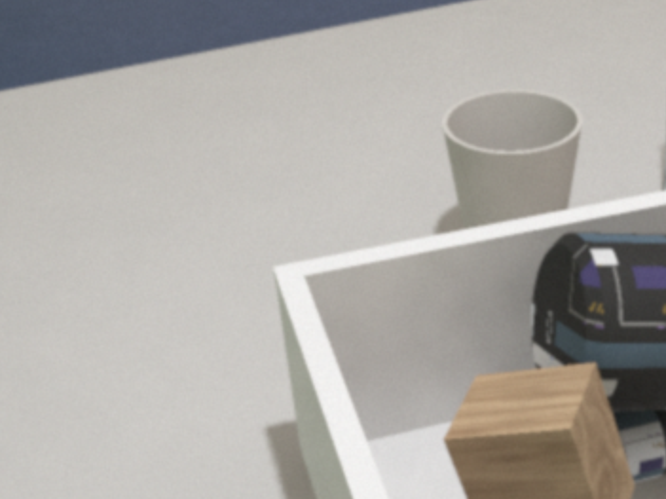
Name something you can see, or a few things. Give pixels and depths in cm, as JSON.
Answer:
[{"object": "cup", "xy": [511, 175], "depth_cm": 78.3}]

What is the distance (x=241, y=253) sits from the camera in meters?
0.896

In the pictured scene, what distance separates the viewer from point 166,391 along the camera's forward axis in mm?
772

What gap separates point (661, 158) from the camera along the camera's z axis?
95.7 centimetres

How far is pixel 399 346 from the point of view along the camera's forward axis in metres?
0.681

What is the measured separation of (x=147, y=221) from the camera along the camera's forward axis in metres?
0.946

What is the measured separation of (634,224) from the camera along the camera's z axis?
2.210 ft

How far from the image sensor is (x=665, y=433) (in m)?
0.635
